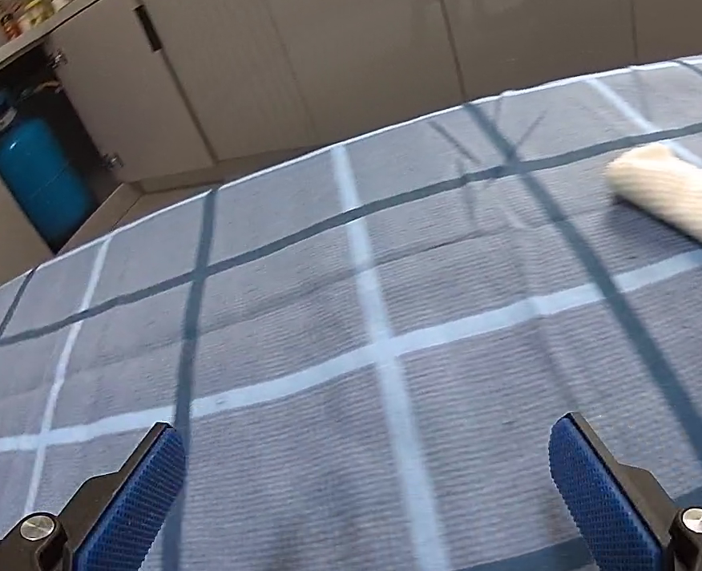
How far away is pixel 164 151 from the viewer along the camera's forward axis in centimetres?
156.2

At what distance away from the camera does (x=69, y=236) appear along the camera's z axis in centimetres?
158.9

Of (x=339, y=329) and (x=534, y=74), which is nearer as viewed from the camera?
(x=339, y=329)

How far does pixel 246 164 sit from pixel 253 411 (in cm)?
140.2

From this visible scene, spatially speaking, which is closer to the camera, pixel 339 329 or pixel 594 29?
pixel 339 329

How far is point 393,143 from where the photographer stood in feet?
1.136

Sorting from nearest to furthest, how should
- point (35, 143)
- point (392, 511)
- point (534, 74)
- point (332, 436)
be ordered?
point (392, 511)
point (332, 436)
point (534, 74)
point (35, 143)

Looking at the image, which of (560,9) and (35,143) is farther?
(35,143)

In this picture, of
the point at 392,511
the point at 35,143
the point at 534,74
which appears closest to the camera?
the point at 392,511

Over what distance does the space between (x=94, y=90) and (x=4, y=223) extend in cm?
54.5

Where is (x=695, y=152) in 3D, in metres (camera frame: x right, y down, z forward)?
(0.216, -0.084, 0.248)

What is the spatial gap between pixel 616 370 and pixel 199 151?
5.091ft

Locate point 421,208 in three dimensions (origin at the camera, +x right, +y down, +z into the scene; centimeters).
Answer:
(4.0, -4.4, 27.8)

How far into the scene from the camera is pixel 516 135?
1.005 ft

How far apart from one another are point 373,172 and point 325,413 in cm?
18.0

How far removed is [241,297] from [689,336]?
230 millimetres

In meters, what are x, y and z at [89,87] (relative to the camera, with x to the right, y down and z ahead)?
(-0.906, -0.681, 1.441)

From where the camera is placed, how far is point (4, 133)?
137.0 centimetres

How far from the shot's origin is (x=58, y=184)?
1532 millimetres

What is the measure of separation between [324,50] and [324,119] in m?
0.207

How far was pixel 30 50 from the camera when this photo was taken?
1354 millimetres

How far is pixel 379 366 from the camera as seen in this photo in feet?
0.690

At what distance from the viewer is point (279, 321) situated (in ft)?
0.831
